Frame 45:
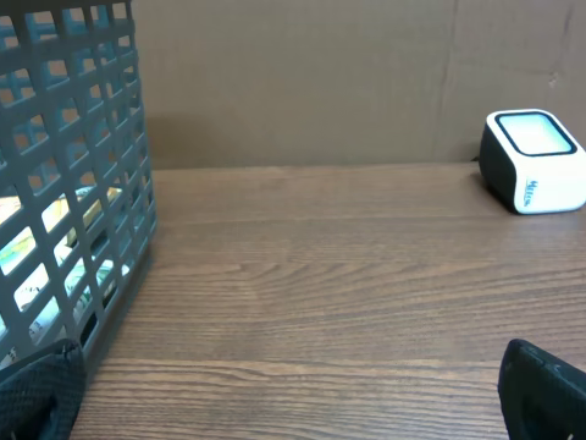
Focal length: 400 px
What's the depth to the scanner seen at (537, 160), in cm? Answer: Approximately 44.5 cm
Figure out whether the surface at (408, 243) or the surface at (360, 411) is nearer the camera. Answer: The surface at (360, 411)
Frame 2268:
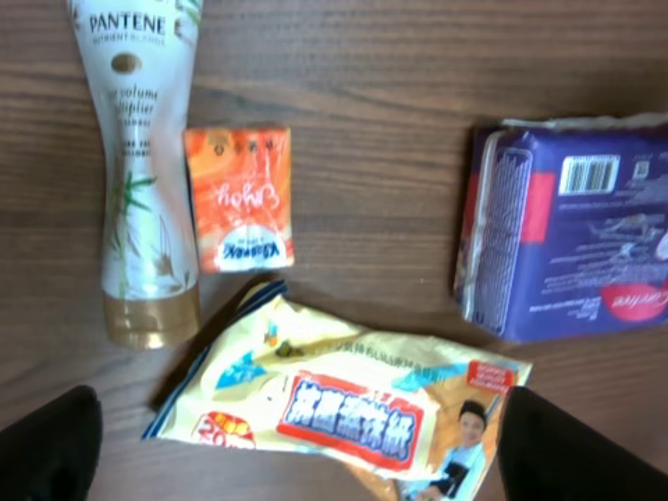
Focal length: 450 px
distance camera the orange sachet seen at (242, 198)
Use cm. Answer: Approximately 22.1 cm
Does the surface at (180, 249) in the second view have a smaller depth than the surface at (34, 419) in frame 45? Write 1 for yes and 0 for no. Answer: 0
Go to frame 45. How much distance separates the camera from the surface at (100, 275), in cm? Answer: Approximately 27.7 cm
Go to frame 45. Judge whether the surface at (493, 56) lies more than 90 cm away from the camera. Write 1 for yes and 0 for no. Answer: 0
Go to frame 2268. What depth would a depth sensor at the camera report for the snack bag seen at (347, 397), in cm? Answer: Approximately 27.5 cm
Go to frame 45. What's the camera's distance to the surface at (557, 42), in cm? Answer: Approximately 52.2 cm
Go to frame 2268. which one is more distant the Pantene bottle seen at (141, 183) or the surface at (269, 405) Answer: The surface at (269, 405)
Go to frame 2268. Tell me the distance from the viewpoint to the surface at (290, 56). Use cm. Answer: Approximately 23.4 cm
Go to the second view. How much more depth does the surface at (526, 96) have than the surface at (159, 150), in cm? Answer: Approximately 9.0 cm
